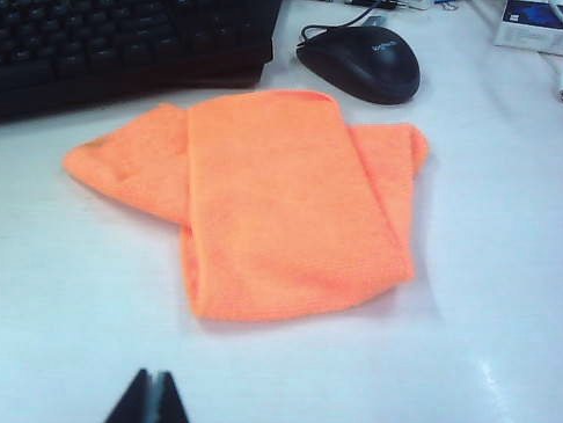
If this photo were placed immediately to the left of another photo, would the black mouse be closer to the join than to this photo's outer edge?
Options: yes | no
Answer: yes
If you guide a person facing the camera toward the black mouse by clock directions, with 12 straight ahead, is it closer to 9 o'clock or 3 o'clock?
Options: 3 o'clock | 9 o'clock
Answer: 9 o'clock
